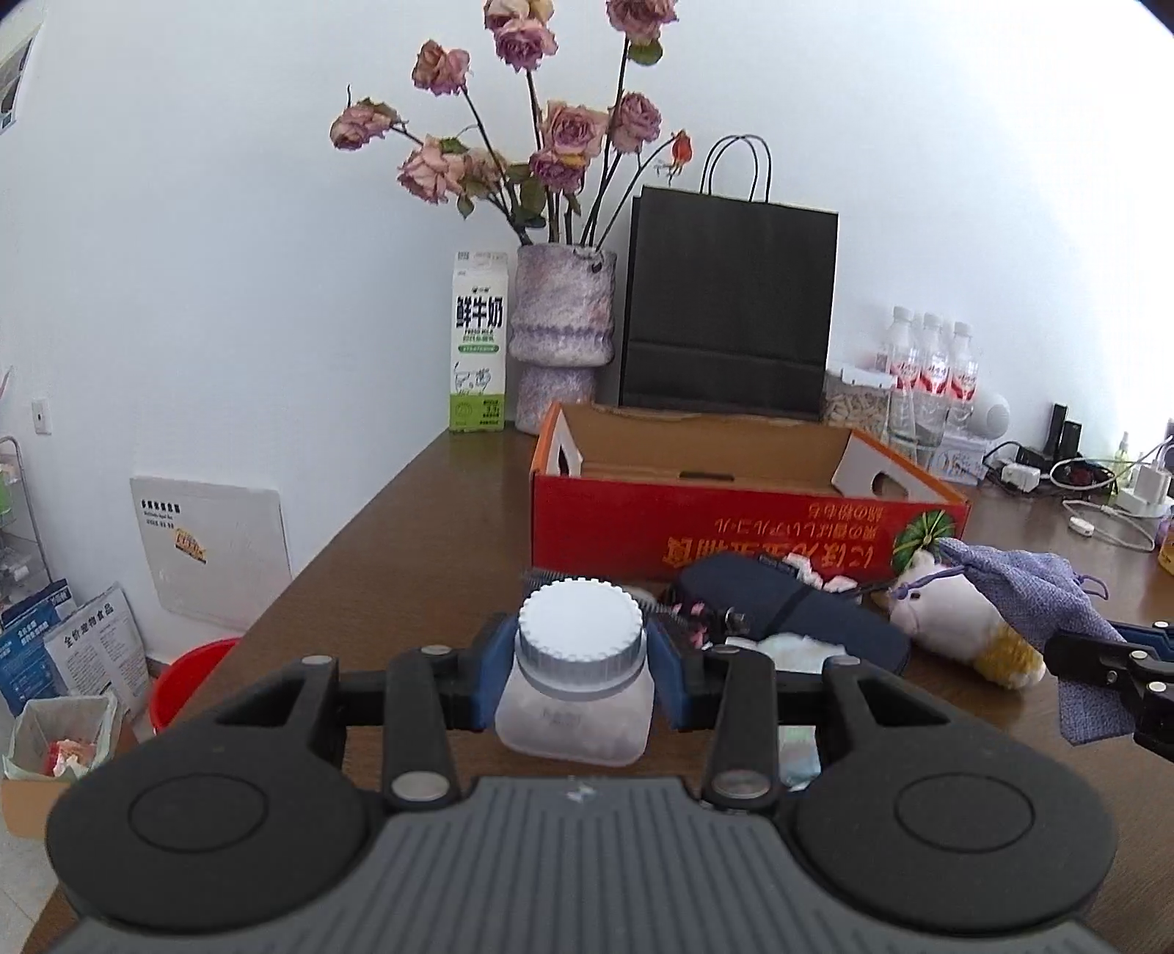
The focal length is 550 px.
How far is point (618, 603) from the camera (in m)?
0.146
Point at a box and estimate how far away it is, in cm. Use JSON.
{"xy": [633, 494], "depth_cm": 32.8}
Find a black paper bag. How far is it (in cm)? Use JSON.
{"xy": [727, 326], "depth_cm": 61.6}
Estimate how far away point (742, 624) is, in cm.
22.4
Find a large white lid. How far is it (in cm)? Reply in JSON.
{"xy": [580, 630], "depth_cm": 13.8}
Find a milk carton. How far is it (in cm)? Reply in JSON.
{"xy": [483, 273], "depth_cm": 62.2}
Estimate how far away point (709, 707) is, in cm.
10.0
